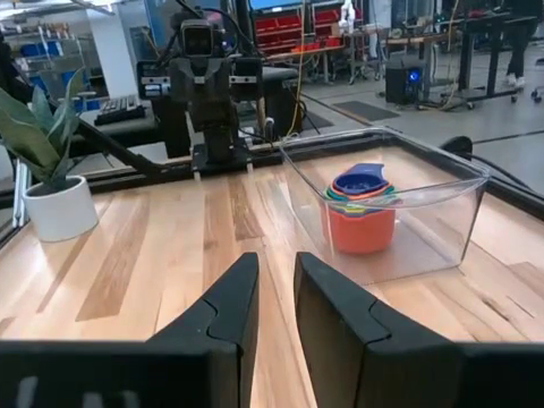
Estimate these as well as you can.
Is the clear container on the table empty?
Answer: No, there are colourful nested cups inside it.
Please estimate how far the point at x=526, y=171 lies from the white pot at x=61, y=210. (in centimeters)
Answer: 306.6
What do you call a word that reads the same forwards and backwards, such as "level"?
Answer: It is called a palindrome.
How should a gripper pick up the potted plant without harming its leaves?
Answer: Grip it gently around the sides of the pot and keep it upright.
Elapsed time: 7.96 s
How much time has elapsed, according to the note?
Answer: The elapsed time is 7.96 seconds.
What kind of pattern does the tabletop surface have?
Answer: Wood grain in light and dark strips
